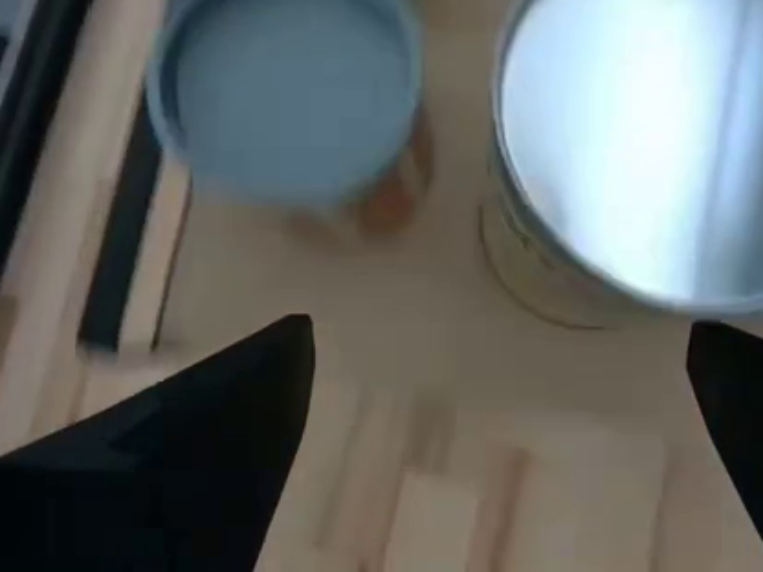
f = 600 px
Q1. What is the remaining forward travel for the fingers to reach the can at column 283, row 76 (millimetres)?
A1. Approx. 50 millimetres.

